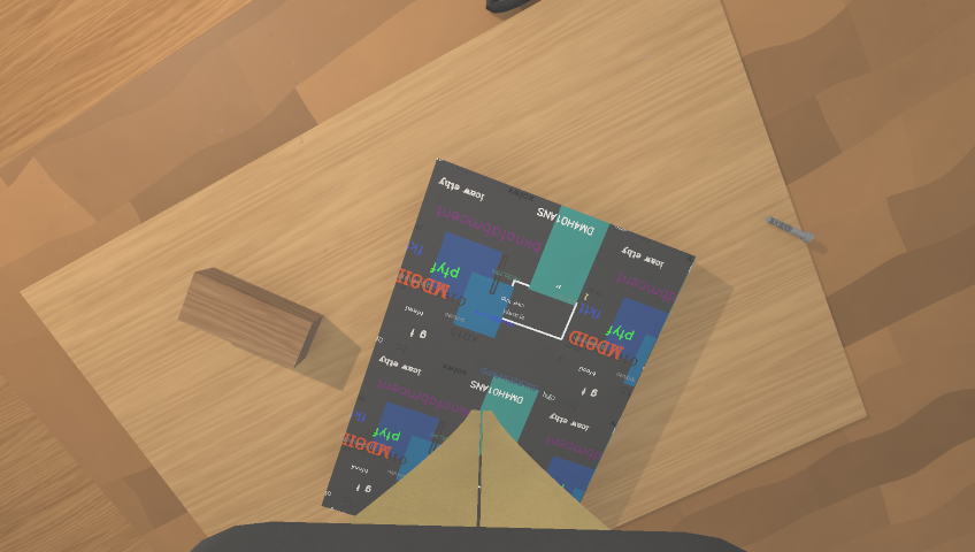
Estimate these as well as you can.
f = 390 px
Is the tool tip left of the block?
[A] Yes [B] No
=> [B] No
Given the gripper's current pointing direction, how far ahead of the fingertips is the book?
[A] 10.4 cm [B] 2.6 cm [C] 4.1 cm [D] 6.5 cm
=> [A] 10.4 cm
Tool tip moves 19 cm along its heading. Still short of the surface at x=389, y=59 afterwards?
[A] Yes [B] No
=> [B] No
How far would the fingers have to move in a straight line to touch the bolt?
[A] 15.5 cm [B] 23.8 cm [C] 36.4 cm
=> [B] 23.8 cm
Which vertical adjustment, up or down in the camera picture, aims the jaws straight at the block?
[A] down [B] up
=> [B] up
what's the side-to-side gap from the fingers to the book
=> right: 1.4 cm
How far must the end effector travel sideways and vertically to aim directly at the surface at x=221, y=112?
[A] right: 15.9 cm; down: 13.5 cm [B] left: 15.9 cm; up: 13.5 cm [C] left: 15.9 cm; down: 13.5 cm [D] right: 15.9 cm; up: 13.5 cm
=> [B] left: 15.9 cm; up: 13.5 cm
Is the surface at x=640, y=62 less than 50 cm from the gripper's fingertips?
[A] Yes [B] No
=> [A] Yes
